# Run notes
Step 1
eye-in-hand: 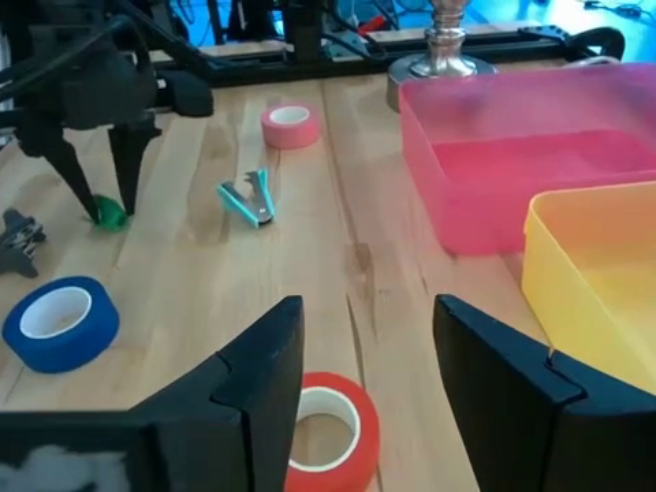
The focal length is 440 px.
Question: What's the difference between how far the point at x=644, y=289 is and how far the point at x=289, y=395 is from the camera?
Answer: 21.0 cm

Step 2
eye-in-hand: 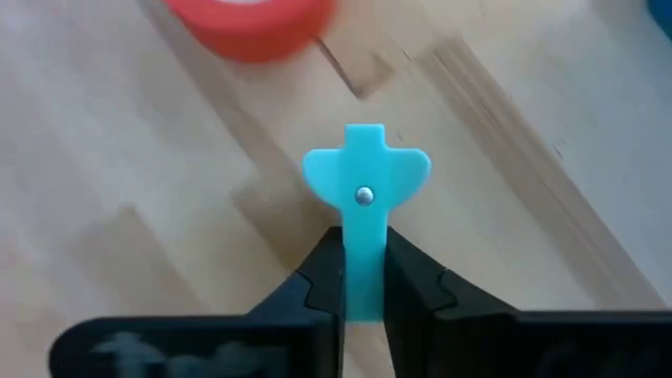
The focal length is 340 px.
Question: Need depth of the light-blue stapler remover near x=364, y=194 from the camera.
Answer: 8.6 cm

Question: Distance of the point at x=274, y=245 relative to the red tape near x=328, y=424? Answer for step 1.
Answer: 15.7 cm

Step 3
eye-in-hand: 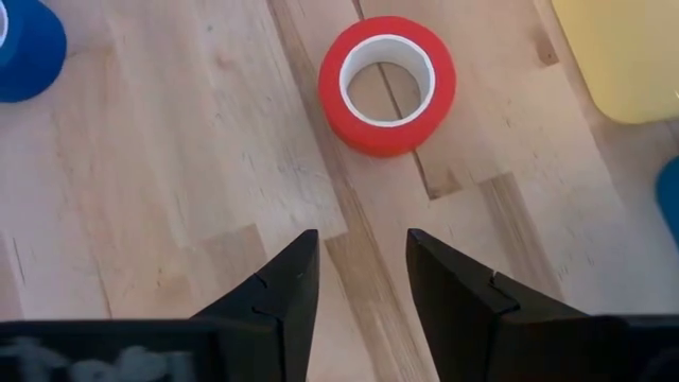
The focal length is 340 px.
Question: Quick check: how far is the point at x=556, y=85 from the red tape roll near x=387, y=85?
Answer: 8.6 cm

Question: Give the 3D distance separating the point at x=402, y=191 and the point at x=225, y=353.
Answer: 14.6 cm

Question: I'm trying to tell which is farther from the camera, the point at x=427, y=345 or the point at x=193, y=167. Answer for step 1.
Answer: the point at x=193, y=167

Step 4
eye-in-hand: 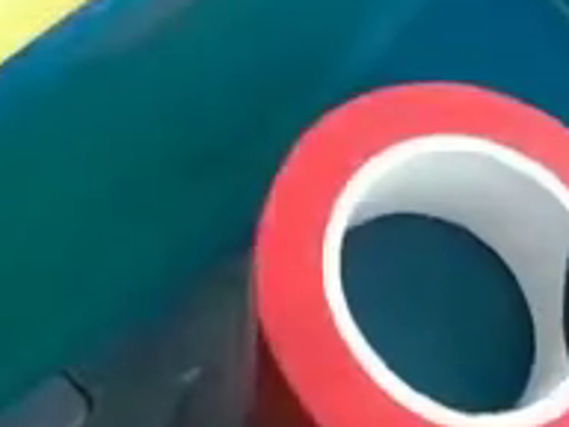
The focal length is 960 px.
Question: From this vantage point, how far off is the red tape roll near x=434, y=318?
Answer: 15.5 cm

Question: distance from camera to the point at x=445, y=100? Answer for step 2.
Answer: 12.2 cm

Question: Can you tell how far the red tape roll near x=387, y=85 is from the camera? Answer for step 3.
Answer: 17.9 cm

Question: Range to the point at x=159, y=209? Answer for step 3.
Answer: 18.1 cm

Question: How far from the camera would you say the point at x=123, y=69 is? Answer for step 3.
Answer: 18.8 cm

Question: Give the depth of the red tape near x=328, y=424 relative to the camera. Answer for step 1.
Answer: 24.1 cm

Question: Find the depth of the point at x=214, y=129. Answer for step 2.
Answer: 12.3 cm

